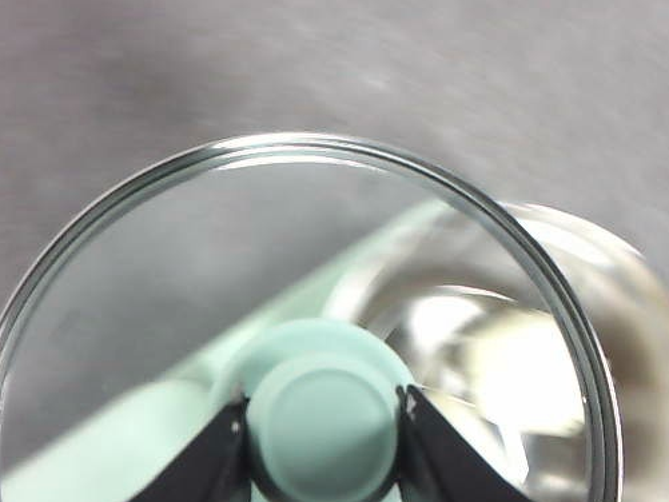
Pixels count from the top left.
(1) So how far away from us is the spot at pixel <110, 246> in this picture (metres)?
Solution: About 0.351m.
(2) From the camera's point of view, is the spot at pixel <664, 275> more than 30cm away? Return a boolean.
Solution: True
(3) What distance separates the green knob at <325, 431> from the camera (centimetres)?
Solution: It's roughly 10.5cm from the lens.
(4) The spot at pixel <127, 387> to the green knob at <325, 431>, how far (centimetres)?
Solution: Around 26.3cm.
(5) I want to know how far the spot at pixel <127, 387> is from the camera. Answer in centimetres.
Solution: Estimated at 33.8cm.
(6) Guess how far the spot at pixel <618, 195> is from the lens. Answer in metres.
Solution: 0.416m.
